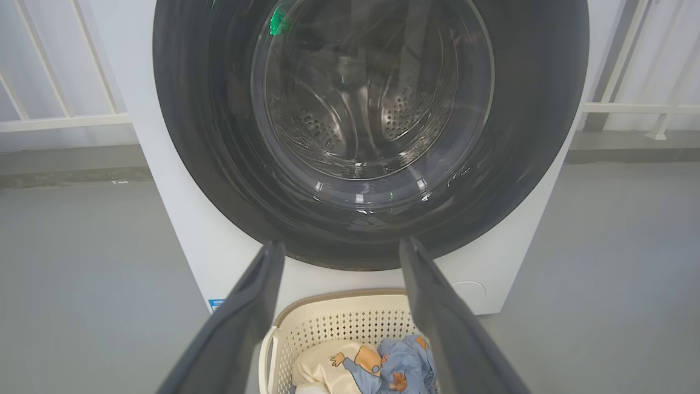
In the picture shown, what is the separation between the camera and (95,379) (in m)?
0.542

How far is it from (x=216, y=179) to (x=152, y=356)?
453 millimetres

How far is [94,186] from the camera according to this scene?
112.7 centimetres

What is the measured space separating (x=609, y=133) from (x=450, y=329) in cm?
168.3

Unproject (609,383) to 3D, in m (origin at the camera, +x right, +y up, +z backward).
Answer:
(0.461, -0.332, -0.519)

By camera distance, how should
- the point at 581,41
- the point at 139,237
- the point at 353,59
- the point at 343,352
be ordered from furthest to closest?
the point at 139,237, the point at 343,352, the point at 353,59, the point at 581,41

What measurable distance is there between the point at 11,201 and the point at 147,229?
0.624 metres

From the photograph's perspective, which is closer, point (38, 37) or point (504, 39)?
point (504, 39)

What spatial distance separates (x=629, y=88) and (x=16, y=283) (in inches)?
83.67

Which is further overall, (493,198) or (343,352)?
(343,352)

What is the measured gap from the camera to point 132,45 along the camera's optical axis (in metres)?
0.304

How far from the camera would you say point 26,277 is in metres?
0.746

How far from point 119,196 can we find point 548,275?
4.502ft

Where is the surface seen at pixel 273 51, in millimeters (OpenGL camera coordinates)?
(-87, 166, -339)

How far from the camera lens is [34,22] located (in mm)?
884

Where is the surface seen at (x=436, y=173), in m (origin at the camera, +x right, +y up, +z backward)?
(0.128, 0.035, -0.449)

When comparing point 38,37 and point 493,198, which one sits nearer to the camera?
point 493,198

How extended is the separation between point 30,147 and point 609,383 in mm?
1940

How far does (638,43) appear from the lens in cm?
106.0

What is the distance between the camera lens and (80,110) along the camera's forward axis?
1057 millimetres

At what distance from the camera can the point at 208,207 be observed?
430 mm

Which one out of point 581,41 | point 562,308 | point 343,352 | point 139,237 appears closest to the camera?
point 581,41

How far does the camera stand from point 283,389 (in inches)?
17.58
